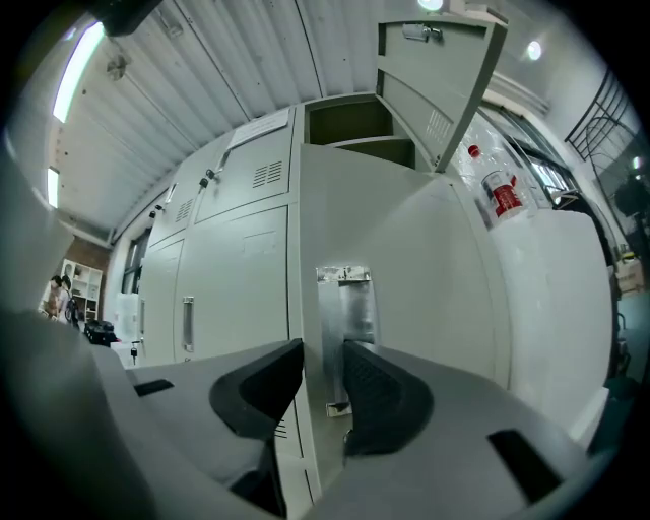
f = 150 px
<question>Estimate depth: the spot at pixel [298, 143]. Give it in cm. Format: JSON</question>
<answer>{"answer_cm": 30.2}</answer>
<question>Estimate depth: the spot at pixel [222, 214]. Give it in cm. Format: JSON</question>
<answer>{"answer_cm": 28.6}</answer>
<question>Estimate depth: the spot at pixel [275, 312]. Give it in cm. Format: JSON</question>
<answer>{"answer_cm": 20.9}</answer>
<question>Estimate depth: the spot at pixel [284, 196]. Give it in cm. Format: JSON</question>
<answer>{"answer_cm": 26.1}</answer>
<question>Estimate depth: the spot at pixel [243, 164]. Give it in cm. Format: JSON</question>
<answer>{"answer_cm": 32.5}</answer>
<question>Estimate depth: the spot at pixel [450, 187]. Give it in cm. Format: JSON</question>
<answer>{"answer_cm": 20.3}</answer>
